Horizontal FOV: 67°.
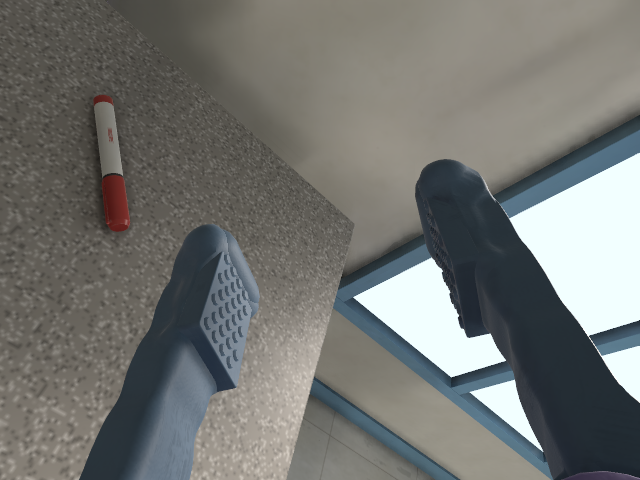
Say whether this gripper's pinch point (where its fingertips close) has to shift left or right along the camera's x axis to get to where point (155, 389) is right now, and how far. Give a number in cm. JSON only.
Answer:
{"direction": "left", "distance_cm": 3.5}

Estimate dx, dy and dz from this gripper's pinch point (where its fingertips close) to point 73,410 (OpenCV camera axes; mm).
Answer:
(-174, 118, 199)

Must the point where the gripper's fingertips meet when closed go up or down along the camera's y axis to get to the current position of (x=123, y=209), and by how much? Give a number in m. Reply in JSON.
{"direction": "up", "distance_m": 0.026}

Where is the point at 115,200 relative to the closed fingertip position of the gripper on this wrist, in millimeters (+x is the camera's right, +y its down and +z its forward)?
(-177, -34, 274)

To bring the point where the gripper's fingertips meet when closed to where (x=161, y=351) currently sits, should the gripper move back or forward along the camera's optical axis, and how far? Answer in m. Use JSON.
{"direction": "back", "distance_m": 0.035}

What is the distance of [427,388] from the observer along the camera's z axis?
1.450 metres

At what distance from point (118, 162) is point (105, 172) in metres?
0.015

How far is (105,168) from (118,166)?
0.036ft

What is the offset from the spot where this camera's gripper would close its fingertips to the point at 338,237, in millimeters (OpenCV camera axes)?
(21, -4, 490)

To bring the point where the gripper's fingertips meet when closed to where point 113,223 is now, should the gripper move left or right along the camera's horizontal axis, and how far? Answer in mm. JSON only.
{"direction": "left", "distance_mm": 176}

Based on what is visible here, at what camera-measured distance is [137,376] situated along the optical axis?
9.7cm

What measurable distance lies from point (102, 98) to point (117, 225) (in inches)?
5.15

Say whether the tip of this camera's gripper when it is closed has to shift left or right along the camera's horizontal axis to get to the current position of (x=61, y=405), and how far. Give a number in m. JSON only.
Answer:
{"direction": "left", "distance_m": 0.181}

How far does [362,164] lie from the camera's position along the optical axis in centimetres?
96.0

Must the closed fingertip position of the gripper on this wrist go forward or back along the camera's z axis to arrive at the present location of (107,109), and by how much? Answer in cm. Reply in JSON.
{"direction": "forward", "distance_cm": 31.0}

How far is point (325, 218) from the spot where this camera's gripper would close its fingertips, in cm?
49.0

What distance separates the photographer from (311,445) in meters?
1.527

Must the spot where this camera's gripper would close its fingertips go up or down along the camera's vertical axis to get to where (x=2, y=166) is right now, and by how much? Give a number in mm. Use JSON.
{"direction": "up", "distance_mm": 57}

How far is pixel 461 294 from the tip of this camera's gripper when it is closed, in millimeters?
46

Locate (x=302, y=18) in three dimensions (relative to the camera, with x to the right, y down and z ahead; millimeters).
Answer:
(-29, -364, 793)
